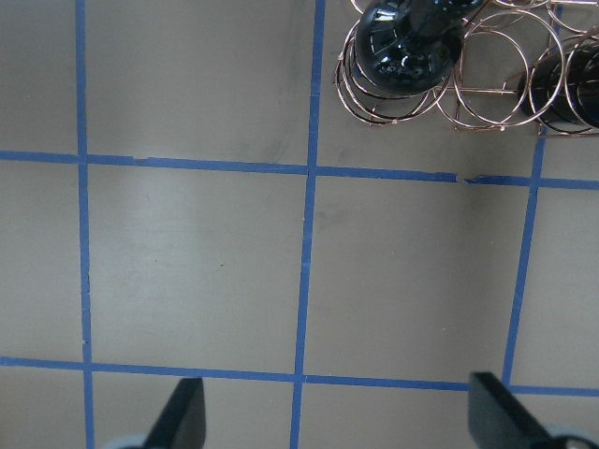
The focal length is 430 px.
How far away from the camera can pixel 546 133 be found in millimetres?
447

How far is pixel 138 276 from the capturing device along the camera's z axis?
48.2 centimetres

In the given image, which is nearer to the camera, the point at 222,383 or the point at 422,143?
the point at 422,143

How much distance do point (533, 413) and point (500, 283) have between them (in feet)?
0.550

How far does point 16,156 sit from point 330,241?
0.350m

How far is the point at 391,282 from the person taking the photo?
1.573 feet

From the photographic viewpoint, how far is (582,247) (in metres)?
0.470

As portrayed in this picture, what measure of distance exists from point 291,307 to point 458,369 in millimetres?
205

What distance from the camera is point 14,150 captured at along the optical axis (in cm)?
46.0

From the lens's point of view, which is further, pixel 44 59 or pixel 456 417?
pixel 456 417

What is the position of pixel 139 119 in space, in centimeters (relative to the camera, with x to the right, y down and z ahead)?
(-17.3, -10.8, 45.3)

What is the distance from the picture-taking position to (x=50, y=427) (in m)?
0.516

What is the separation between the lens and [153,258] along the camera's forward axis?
0.479 metres

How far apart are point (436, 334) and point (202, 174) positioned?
1.033 ft

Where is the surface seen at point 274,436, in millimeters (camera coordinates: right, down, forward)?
(-36, 255, 514)

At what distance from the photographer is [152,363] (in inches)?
19.69
